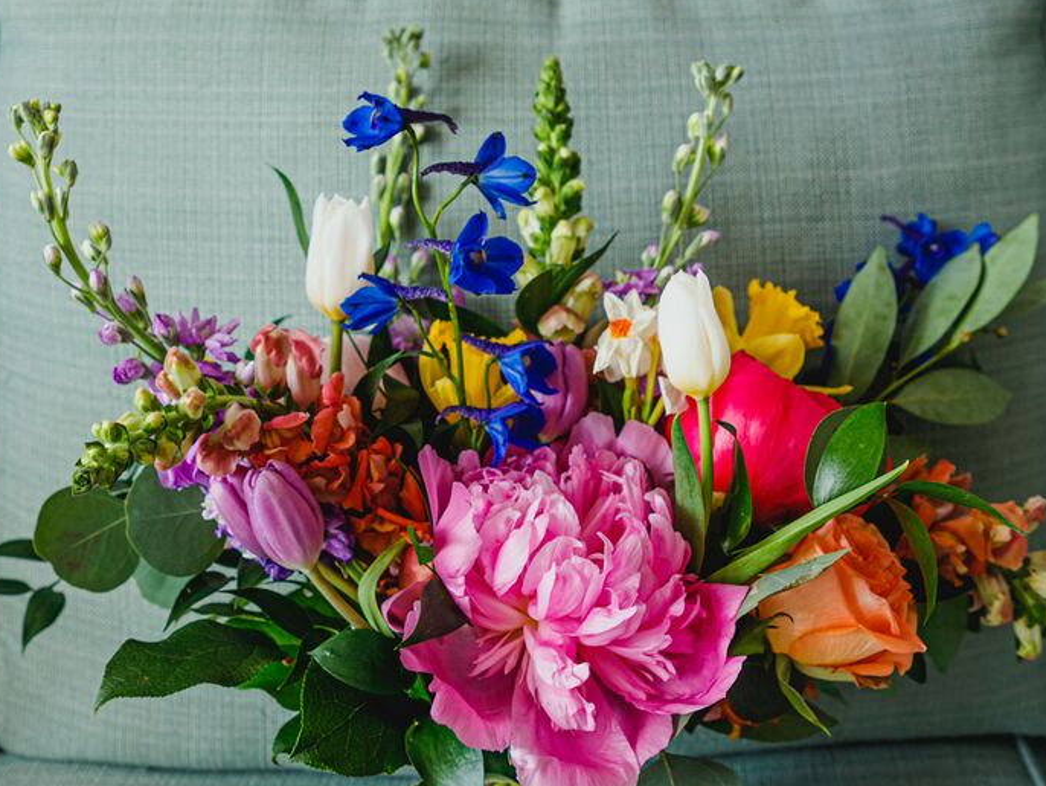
[request] Along whichever side is longest, how long is the dark green leaf seen at (x=798, y=530)? Reply in plain English.
[reply] Maybe 10.0 cm.
[request] How far does the green foliage seen at (x=185, y=661) extend at its longest? Reply in plain English.
[reply] Approximately 8.2 cm.
[request] how wide the orange rose seen at (x=848, y=608) is? Reply in plain English.
[reply] Approximately 7.4 cm.
[request] How far is the pink peony seen at (x=571, y=615) to the orange rose seen at (x=848, y=608)? Reply in plain English.
[reply] Around 13.0 cm.
